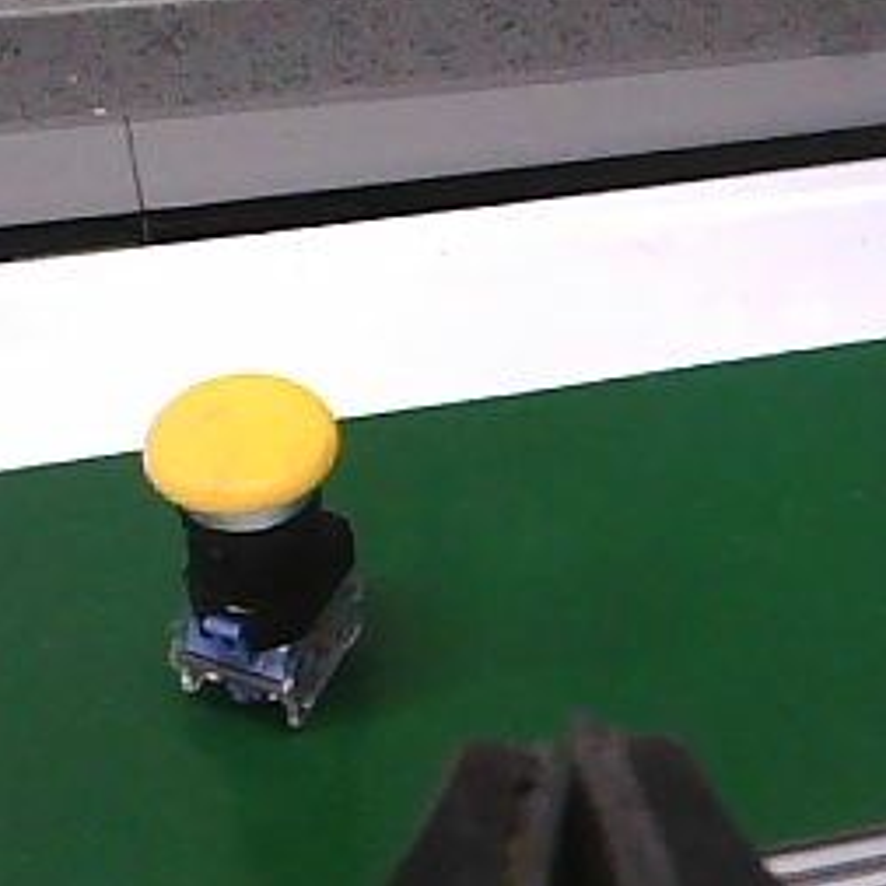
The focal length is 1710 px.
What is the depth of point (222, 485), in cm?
32.9
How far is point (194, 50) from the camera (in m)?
0.558
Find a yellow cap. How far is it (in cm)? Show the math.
Location: (246, 446)
Endpoints: (145, 446), (337, 446)
Size in the image = 337 - 145 = 192 px
Actual size: about 3.7 cm
Distance = focal length * actual size / size in the image = 1710 * 3.7 / 192 = 33.0 cm
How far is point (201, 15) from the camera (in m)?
0.550
